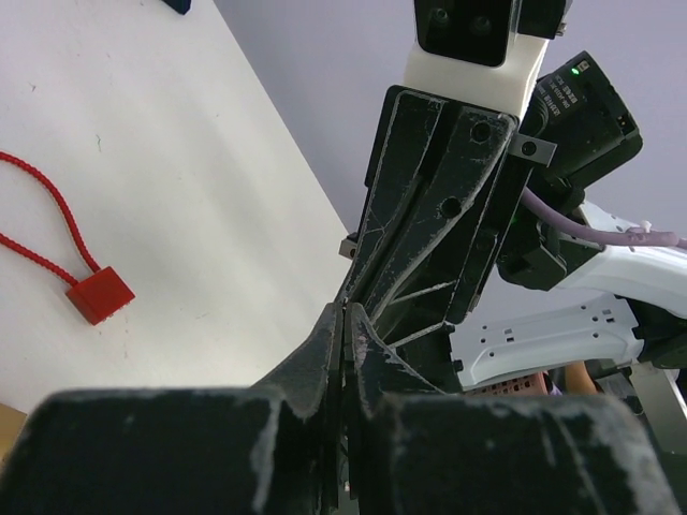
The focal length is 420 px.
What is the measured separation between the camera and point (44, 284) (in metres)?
0.283

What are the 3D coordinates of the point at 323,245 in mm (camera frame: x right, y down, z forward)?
(-41, -18, 653)

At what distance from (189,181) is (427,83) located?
33.5 cm

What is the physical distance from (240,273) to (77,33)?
10.84 inches

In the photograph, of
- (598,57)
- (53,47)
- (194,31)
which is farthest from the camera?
(598,57)

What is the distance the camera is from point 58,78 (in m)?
0.353

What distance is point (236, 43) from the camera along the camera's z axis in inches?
25.87

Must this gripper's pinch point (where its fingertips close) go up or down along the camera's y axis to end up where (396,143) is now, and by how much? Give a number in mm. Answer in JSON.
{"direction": "up", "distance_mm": 67}

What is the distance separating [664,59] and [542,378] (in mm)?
561

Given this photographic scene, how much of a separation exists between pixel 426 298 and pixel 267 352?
290 mm

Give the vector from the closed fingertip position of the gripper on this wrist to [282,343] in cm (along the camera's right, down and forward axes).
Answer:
(-7.4, 8.0, 32.8)

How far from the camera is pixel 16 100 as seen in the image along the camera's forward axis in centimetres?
31.5

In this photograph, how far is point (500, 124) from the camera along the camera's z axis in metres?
0.165

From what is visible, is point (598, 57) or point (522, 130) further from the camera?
point (598, 57)

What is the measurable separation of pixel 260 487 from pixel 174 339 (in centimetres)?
35.9

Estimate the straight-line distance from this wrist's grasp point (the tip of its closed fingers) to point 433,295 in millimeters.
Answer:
67

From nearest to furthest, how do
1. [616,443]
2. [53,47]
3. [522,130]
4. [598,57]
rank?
[616,443]
[522,130]
[53,47]
[598,57]

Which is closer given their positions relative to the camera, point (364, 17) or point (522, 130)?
point (522, 130)

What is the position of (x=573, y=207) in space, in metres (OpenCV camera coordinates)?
(0.146, -0.032, 0.271)

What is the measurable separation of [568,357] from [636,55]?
1.491ft

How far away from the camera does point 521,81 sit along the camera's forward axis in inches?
6.60

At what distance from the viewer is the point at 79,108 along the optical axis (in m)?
0.360

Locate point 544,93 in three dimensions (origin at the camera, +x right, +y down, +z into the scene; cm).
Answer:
(10.8, -9.0, 23.0)

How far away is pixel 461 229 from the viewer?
188 millimetres

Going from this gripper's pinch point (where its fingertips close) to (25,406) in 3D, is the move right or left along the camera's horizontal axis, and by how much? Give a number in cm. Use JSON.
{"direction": "left", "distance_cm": 19.2}

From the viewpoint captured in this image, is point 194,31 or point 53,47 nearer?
point 53,47

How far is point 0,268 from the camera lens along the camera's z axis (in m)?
0.264
